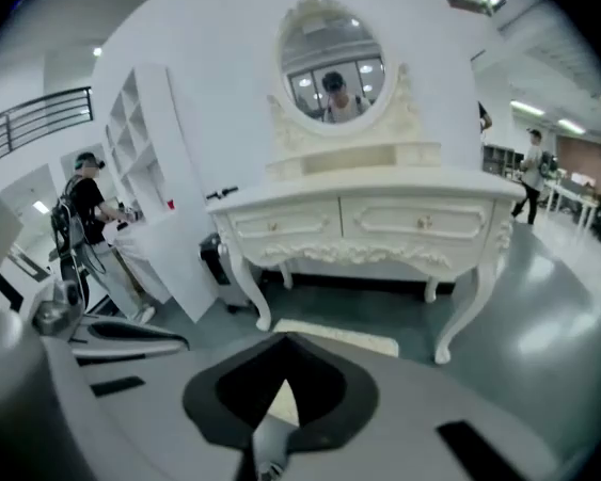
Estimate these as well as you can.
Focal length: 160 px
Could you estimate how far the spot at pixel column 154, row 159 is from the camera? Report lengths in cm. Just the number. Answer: 99.9
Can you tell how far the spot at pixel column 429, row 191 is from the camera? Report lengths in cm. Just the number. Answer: 29.4
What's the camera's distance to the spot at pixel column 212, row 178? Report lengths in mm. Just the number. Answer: 963
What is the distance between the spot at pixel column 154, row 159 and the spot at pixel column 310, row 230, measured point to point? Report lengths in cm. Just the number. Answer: 154.7
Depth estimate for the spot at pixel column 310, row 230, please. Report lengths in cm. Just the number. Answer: 47.2
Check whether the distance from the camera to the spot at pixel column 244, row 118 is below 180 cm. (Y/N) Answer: Y.
